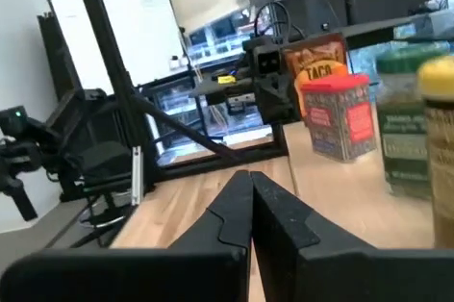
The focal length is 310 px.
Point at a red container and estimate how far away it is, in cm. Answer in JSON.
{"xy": [336, 94], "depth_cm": 30.2}
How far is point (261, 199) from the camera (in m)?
0.082
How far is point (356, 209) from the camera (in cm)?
24.0
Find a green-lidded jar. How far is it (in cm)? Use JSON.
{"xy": [400, 62], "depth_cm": 20.8}
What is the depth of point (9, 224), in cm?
276.9
